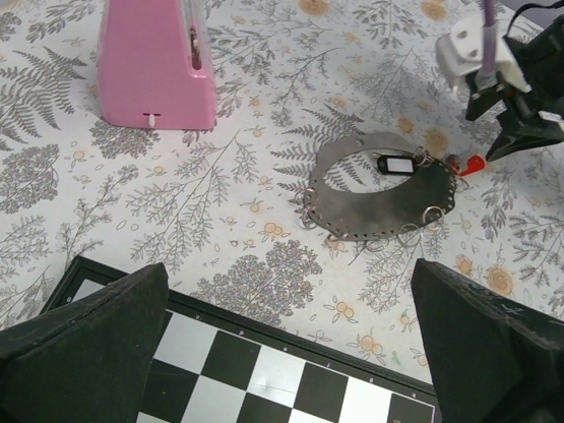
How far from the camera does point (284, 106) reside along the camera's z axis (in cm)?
47.9

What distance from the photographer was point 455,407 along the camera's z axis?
0.109m

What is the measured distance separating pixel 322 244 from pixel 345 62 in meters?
0.249

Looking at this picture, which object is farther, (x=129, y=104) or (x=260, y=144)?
(x=260, y=144)

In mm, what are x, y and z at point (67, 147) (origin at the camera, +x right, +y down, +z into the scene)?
(-197, -58, 406)

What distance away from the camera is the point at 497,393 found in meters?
0.086

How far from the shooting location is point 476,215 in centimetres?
45.5

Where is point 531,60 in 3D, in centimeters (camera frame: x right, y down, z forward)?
(21.6, -13.0, 36.8)

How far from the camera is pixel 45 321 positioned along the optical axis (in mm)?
92

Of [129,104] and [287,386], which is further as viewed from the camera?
[129,104]

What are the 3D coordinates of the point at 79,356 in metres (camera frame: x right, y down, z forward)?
(-0.042, 0.030, 0.090)

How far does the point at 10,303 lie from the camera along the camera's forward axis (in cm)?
33.4

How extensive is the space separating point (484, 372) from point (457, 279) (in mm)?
31

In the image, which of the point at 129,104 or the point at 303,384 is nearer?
the point at 303,384

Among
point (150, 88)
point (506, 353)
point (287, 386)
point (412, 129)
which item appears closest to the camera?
point (506, 353)

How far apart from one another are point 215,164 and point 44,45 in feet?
0.739

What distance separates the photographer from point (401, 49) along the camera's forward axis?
56.3 cm

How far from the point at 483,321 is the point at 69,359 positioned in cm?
8.6

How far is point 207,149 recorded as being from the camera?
0.433m

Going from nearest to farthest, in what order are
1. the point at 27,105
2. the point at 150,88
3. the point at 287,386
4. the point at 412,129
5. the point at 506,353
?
the point at 506,353 → the point at 287,386 → the point at 150,88 → the point at 27,105 → the point at 412,129

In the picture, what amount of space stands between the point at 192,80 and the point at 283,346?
240mm

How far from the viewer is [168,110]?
1.364 ft

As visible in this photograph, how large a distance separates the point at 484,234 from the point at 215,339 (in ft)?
0.963
